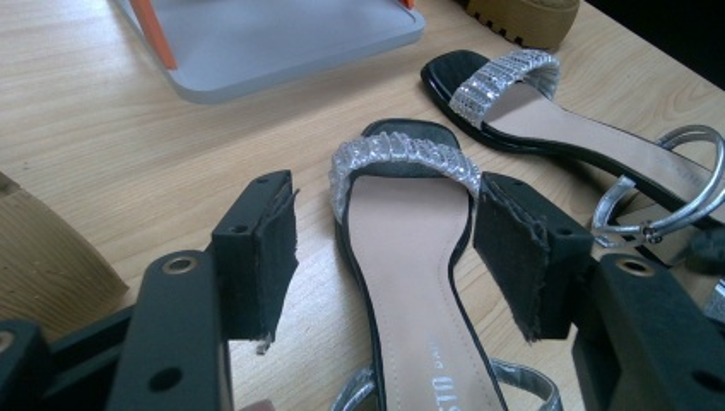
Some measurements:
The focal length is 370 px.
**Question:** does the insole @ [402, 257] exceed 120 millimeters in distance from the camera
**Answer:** Yep

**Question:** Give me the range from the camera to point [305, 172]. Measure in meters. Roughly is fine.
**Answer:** About 0.25 meters

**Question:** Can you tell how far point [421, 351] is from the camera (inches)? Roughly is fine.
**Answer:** About 6 inches

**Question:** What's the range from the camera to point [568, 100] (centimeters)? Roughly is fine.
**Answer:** About 36 centimeters

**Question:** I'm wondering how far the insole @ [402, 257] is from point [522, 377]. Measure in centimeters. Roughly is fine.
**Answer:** About 8 centimeters

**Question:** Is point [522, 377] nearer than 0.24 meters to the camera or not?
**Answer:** Yep

